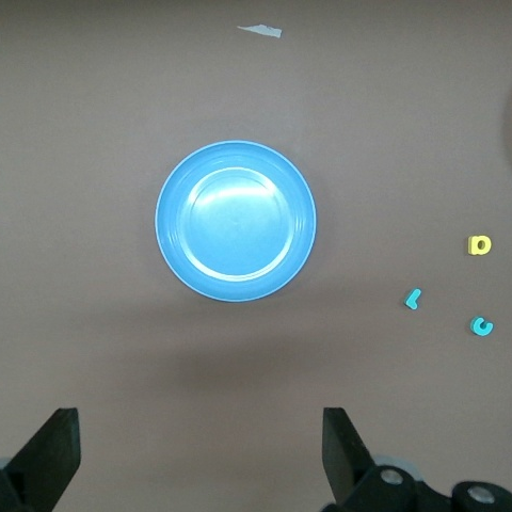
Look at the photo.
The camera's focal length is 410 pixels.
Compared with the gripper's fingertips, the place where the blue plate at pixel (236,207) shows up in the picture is higher.
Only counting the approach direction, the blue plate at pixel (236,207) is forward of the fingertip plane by 0.369 metres.
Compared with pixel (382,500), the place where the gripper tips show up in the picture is higher.
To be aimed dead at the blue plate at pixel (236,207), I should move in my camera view up.
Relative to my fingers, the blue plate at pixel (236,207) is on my right.
